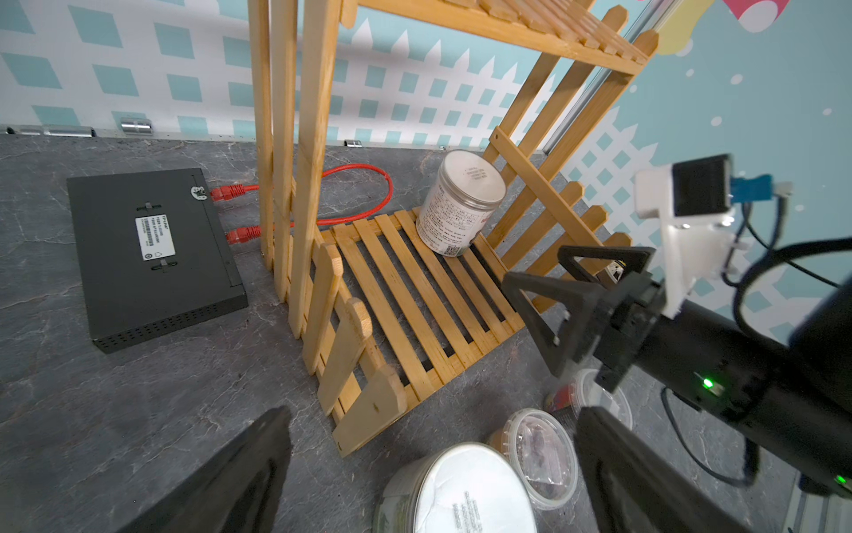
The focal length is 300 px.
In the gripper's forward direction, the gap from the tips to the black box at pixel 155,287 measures 146 millimetres.
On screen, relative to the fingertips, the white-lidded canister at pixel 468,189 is higher.
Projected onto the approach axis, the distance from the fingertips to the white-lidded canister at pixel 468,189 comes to 270 millimetres.
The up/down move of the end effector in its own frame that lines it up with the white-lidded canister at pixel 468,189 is 1 millimetre up.
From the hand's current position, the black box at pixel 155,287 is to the left.
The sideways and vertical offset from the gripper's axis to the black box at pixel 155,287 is 226 millimetres left and 43 millimetres down.
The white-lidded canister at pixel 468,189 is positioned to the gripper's right.
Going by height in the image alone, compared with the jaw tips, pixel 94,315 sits higher.
